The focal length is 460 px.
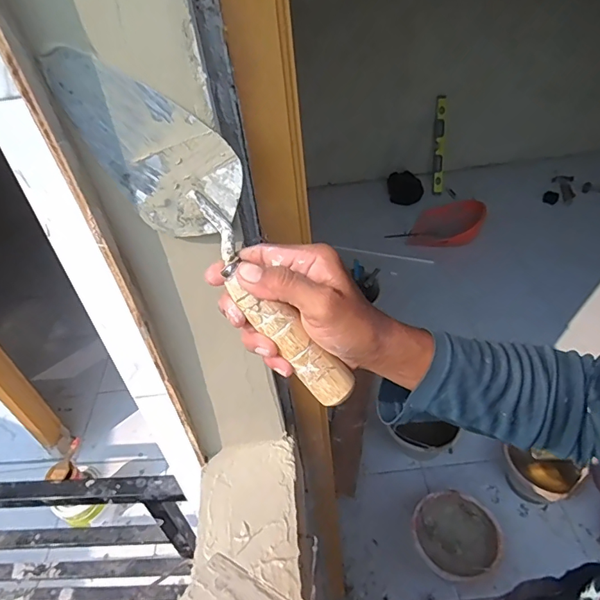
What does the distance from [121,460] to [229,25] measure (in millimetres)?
1886

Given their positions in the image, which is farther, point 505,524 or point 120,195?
point 505,524

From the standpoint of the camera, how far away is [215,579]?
36.8cm

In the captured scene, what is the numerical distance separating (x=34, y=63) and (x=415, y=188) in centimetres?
273.1

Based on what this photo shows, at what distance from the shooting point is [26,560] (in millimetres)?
1191

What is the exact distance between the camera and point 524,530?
138.8cm

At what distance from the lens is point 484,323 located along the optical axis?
223.6cm

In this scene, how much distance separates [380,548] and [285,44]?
142.2cm

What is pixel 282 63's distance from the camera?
35.1cm

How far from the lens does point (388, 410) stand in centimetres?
45.1

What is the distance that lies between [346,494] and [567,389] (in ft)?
4.10

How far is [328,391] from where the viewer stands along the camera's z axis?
34.6 cm

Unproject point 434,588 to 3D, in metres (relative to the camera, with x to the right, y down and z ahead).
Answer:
(0.378, 0.809, 1.307)

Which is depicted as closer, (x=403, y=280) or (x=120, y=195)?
(x=120, y=195)

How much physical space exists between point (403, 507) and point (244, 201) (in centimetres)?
138.3

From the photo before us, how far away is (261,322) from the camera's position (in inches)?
13.10

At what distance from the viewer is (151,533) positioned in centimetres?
103.2

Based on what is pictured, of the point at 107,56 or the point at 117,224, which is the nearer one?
the point at 107,56

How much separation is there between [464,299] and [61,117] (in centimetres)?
217.1

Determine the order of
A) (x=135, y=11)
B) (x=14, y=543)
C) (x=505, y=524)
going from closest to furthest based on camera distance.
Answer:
(x=135, y=11) < (x=14, y=543) < (x=505, y=524)

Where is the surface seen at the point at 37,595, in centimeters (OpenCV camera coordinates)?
(-75.4, 84.9, 131.4)

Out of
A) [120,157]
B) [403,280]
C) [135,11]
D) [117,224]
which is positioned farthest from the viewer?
[403,280]

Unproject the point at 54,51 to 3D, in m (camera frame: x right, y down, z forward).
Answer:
(-0.154, -0.156, 0.280)
